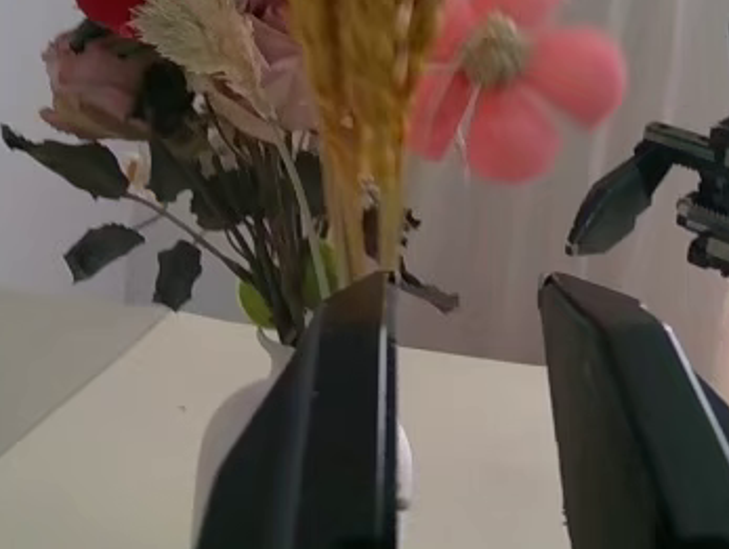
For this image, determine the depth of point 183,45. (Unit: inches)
8.0

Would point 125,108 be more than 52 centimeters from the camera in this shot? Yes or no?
No

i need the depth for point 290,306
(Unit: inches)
10.5

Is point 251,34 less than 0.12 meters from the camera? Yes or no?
No

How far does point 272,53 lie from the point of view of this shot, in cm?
20.9

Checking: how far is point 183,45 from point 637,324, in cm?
15.7

